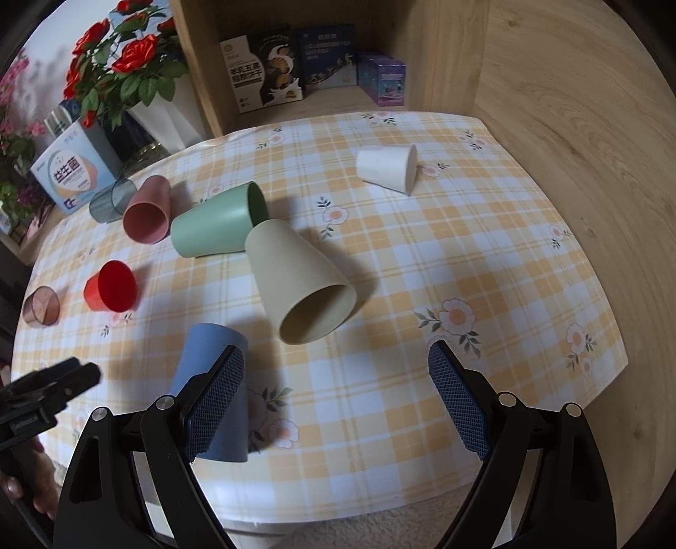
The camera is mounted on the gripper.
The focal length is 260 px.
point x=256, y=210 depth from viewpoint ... 28.0 cm
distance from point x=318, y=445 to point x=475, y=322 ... 18.5 cm
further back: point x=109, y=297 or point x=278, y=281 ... point x=109, y=297
